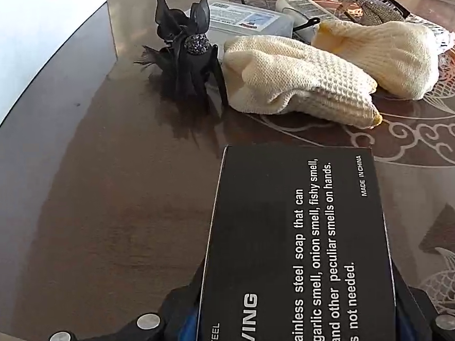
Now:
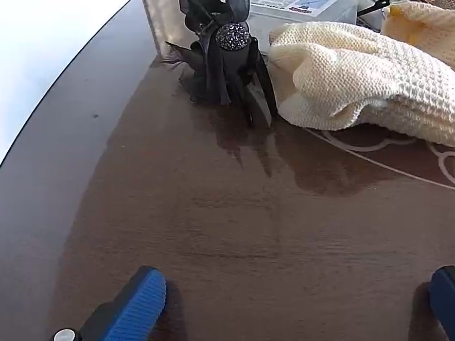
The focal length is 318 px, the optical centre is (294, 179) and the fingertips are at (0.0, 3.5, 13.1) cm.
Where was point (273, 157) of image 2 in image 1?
[220, 140]
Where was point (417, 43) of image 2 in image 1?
[339, 52]
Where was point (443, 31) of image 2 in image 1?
[360, 42]
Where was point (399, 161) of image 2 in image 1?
[319, 138]
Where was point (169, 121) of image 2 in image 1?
[138, 110]
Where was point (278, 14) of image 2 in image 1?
[230, 28]
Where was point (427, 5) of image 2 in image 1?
[350, 23]
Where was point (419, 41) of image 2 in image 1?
[341, 51]
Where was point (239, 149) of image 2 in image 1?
[193, 133]
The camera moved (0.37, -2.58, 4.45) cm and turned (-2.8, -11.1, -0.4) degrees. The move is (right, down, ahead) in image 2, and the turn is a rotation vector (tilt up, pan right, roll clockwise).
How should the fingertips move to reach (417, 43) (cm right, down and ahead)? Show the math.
Same point in image 1: (339, 52)
Lens distortion: too large to triangulate
Depth by eye: about 16.8 cm
Right of the camera: about 7.4 cm
Down from the camera: about -8.2 cm
Offset = (right, down, depth) - fingertips = (7.4, -8.2, 16.8) - (0.0, 3.5, 13.1) = (7.4, -11.7, 3.7) cm
Between the fingers? no
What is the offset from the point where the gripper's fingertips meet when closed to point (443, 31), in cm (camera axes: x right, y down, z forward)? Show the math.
Same point in image 1: (360, 42)
Lens distortion: too large to triangulate
Depth by eye: about 15.5 cm
Right of the camera: about 8.6 cm
Down from the camera: about -8.6 cm
Offset = (right, down, depth) - fingertips = (8.6, -8.6, 15.5) - (0.0, 3.5, 13.1) = (8.6, -12.1, 2.4) cm
Between the fingers? no
